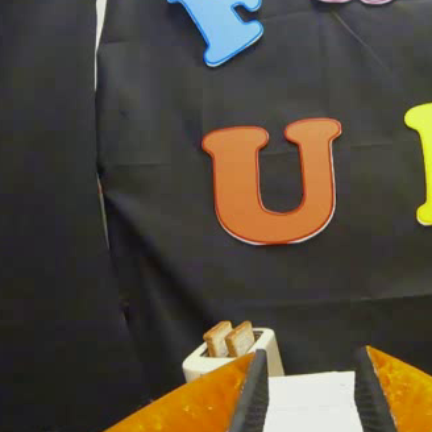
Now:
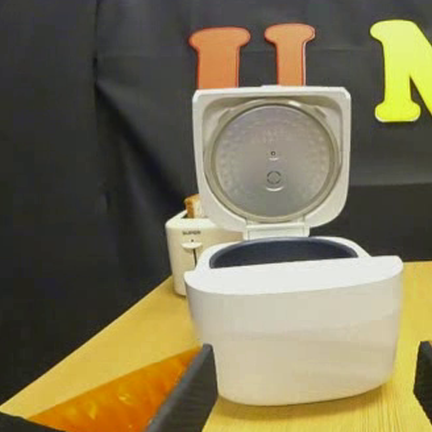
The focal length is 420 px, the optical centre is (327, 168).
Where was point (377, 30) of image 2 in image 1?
[412, 118]
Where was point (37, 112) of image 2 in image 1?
[39, 230]
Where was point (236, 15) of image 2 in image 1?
[251, 111]
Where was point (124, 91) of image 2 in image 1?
[135, 203]
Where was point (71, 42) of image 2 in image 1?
[71, 148]
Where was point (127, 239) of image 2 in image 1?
[153, 355]
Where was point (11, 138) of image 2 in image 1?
[13, 260]
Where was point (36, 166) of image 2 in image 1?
[44, 288]
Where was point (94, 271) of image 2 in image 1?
[120, 390]
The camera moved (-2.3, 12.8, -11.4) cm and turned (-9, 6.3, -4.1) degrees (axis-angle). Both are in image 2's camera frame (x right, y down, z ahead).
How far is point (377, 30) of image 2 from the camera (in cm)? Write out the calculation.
In image 1: (412, 118)
Lens distortion: too large to triangulate
Estimated depth ≈ 96.0 cm
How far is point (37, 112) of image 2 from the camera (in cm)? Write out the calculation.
In image 1: (39, 230)
Lens distortion: too large to triangulate
Estimated depth ≈ 74.3 cm
